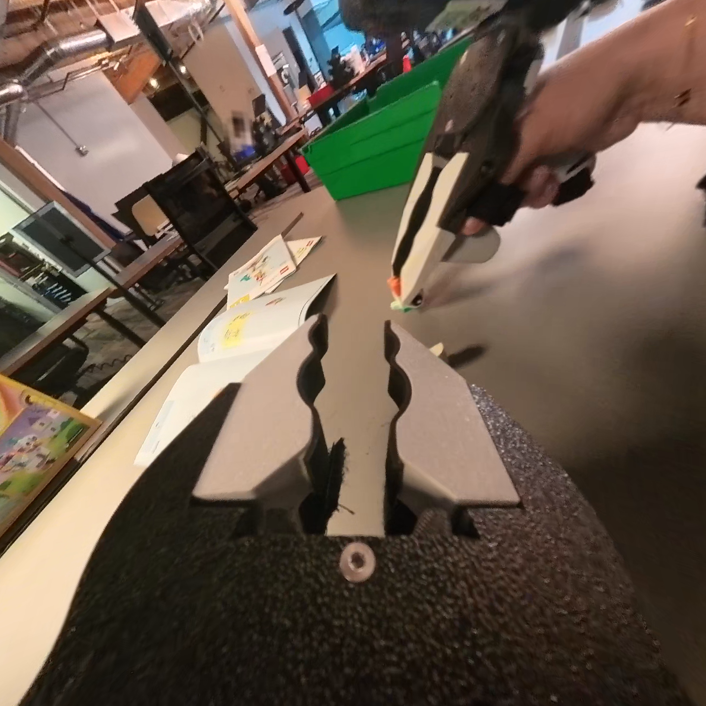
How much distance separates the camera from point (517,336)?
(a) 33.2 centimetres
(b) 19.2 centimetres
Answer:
b
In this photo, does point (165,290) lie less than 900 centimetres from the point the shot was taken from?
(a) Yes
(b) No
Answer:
a
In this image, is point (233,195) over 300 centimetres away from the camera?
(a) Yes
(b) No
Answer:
b
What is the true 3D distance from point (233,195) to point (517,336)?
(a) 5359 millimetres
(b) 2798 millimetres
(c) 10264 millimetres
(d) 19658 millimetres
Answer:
b
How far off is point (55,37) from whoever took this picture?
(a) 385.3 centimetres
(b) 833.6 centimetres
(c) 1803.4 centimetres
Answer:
a
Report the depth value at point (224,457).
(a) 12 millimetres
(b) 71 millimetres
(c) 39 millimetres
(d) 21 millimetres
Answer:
b
